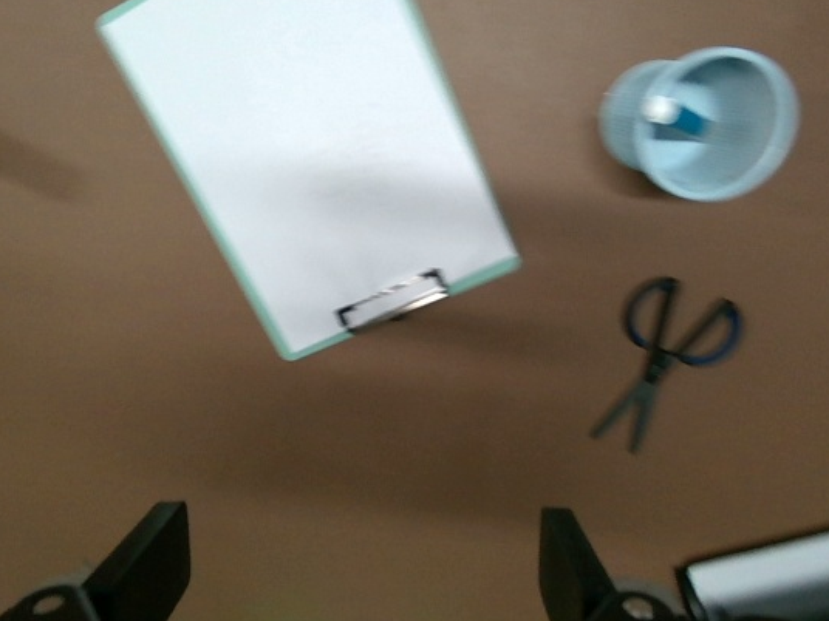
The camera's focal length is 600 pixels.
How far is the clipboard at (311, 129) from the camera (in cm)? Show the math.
Actual size ≈ 22.5 cm
Endpoints: (185, 182), (443, 75)
Size in pixels = √((443 - 185)² + (182 - 75)²) = 279 px
Depth = focal length · actual size / size in pixels = 600 · 22.5 / 279 = 48.4 cm
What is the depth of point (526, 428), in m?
0.543
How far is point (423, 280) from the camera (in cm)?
50.0
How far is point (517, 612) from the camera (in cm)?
60.9
